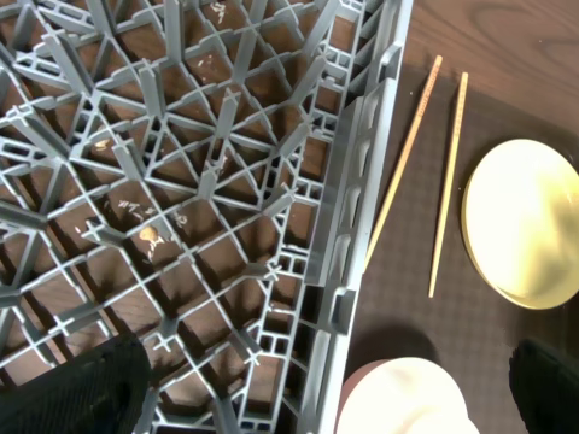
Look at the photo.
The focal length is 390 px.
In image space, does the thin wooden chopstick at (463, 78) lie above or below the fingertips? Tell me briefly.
In the shot, the thin wooden chopstick at (463, 78) is above the fingertips.
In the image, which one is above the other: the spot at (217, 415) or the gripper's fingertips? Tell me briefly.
In the image, the gripper's fingertips are above the spot at (217, 415).
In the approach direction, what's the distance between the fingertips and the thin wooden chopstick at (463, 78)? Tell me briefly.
Still 373 millimeters.
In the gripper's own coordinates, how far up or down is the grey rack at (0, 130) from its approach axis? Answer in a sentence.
Moving 5 millimeters up aligns it.
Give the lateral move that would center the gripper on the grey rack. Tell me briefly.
Probably 236 millimeters left.
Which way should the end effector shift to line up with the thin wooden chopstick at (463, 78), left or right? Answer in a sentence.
I'm going with right.
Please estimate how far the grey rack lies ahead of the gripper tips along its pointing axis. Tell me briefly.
Looks like 207 millimeters.
